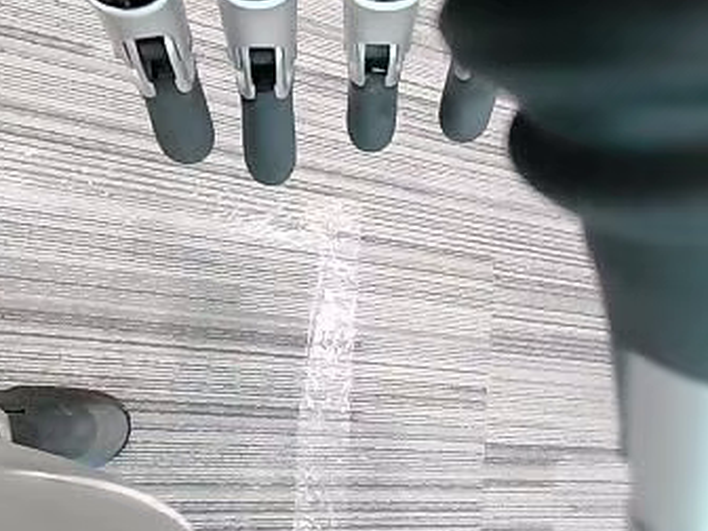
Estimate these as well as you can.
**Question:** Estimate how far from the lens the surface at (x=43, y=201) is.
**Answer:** 50.7 centimetres

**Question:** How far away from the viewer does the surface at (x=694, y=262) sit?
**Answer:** 5.9 centimetres

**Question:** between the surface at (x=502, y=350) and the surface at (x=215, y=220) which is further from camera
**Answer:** the surface at (x=502, y=350)

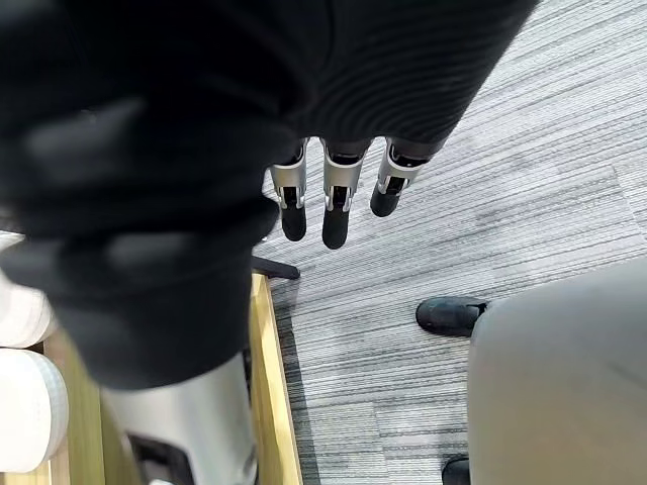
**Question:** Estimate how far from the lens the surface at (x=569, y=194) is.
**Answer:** 48.4 centimetres

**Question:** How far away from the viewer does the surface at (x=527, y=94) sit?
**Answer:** 52.7 centimetres

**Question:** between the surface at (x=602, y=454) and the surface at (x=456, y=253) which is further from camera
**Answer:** the surface at (x=456, y=253)

